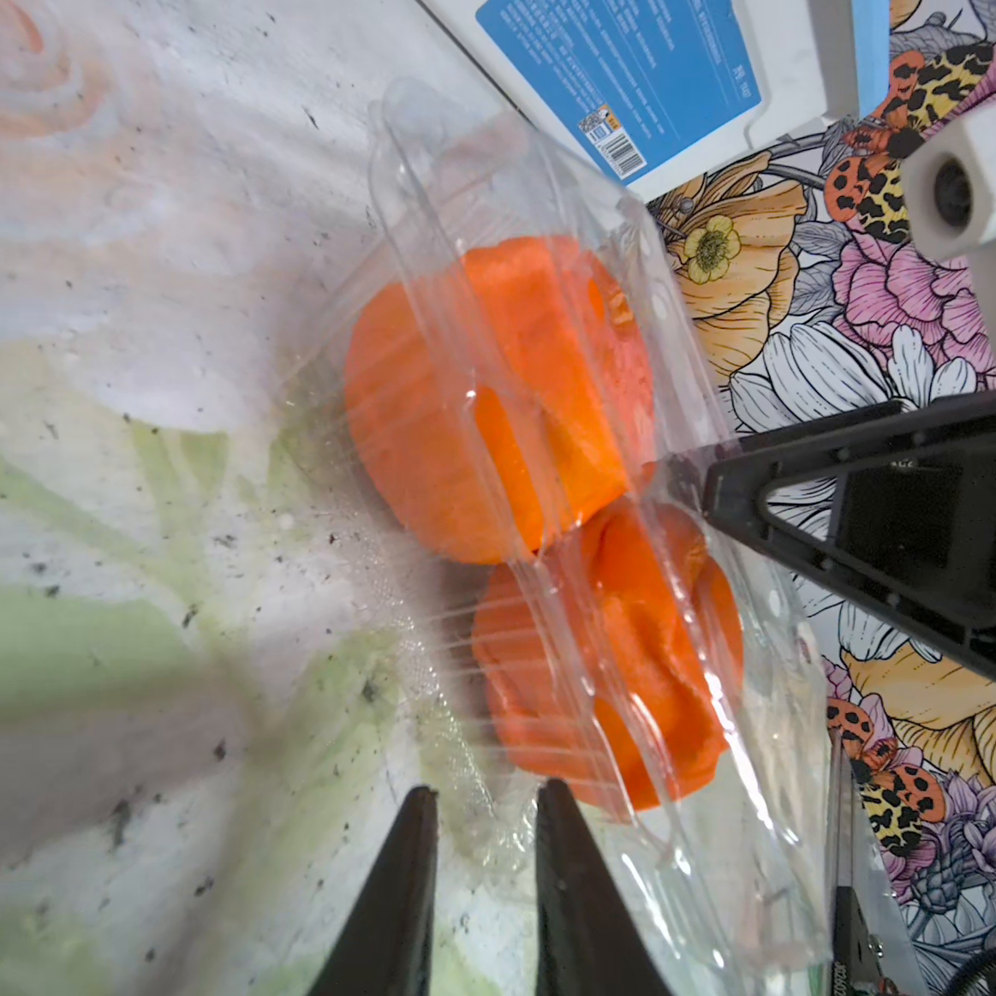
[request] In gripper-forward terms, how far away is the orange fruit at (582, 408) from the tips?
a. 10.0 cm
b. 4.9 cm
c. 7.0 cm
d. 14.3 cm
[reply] b
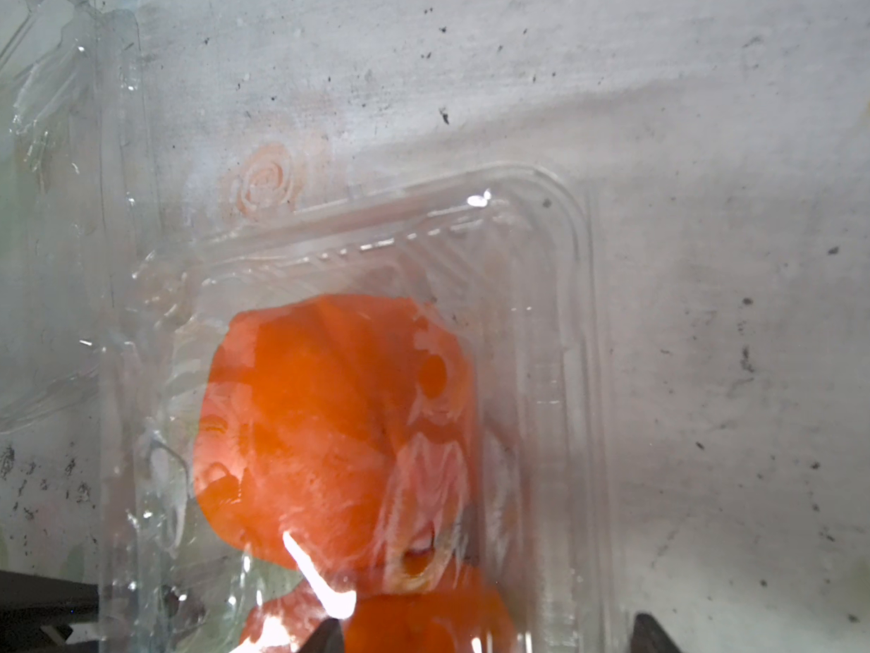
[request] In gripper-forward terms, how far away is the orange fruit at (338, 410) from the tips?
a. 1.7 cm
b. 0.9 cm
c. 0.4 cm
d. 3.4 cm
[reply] d
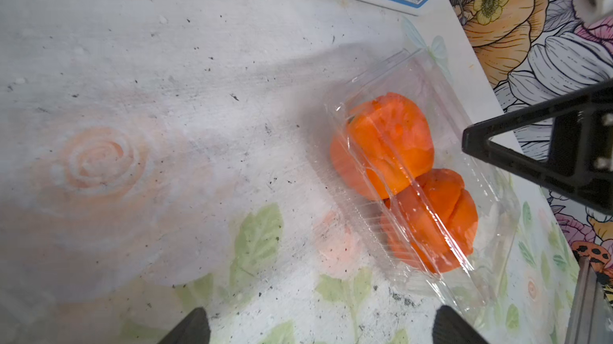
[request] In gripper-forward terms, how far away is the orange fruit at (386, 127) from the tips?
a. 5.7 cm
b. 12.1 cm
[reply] b
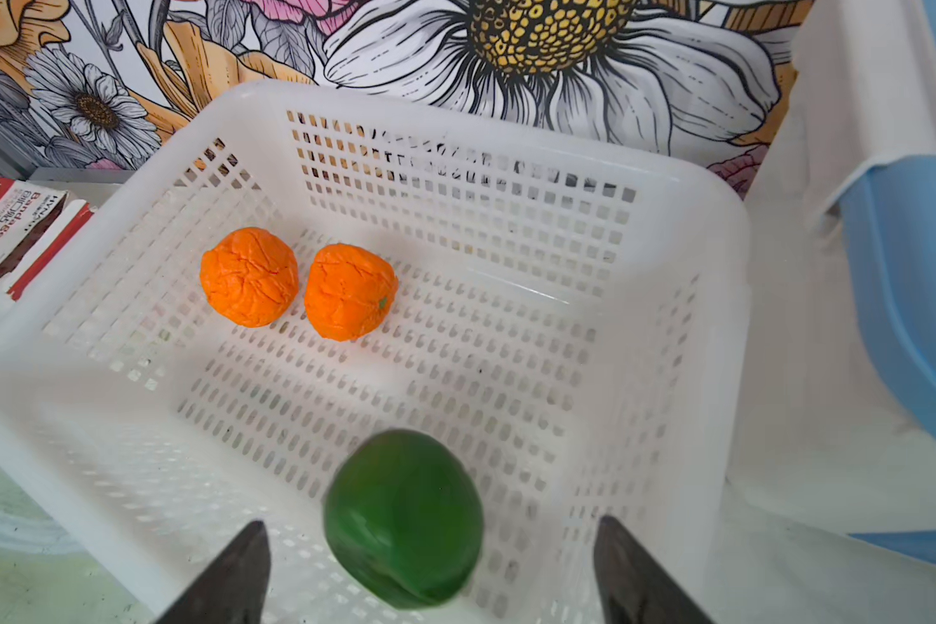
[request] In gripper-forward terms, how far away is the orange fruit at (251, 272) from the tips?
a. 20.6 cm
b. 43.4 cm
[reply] a
